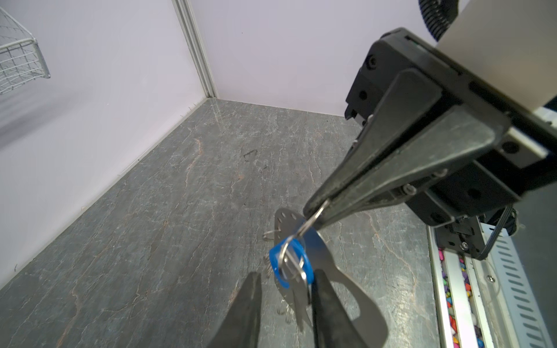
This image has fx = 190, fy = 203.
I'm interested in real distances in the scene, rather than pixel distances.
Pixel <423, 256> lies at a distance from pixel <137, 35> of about 81.0 cm.
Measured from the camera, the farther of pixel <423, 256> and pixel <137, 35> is pixel <137, 35>.
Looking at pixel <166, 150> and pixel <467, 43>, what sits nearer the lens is pixel <467, 43>.
